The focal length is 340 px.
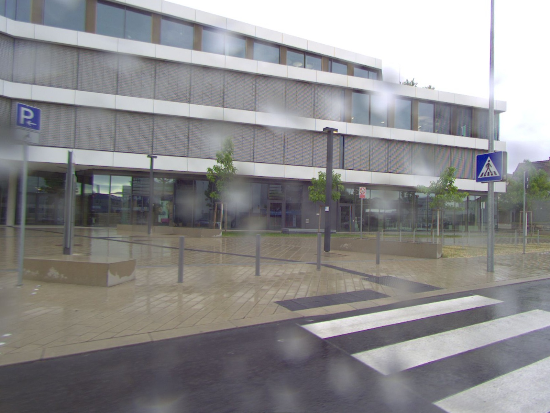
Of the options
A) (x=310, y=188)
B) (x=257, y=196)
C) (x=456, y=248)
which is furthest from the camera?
(x=257, y=196)

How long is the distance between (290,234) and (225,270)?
16.8 ft

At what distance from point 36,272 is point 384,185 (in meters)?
30.5

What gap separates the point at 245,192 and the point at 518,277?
65.5m

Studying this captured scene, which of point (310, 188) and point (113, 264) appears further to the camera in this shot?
point (310, 188)

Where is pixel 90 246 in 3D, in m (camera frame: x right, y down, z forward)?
(-6.36, 1.33, 11.95)

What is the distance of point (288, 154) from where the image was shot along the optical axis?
29.8 m

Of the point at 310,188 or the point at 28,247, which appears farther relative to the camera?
the point at 28,247

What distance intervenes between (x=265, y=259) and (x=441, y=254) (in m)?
6.17

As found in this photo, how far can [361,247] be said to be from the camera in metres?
12.7

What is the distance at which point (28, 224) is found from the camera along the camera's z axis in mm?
25930

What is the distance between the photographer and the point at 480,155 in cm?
910

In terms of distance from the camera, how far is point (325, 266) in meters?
8.78

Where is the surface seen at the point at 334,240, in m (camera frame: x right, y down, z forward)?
(2.39, 1.31, 13.41)

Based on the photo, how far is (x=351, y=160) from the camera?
31479mm

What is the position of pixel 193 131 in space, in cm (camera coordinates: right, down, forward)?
(-659, -590, 2794)

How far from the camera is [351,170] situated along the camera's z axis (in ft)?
102

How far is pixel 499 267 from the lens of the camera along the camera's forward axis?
8.85m

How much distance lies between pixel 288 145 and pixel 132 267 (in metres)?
23.9

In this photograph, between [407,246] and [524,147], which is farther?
[407,246]

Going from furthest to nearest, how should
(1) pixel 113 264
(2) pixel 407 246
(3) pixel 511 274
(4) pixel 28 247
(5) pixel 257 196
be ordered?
(5) pixel 257 196 > (4) pixel 28 247 > (2) pixel 407 246 > (3) pixel 511 274 > (1) pixel 113 264

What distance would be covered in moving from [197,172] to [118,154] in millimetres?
6178

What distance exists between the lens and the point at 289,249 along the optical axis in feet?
40.8
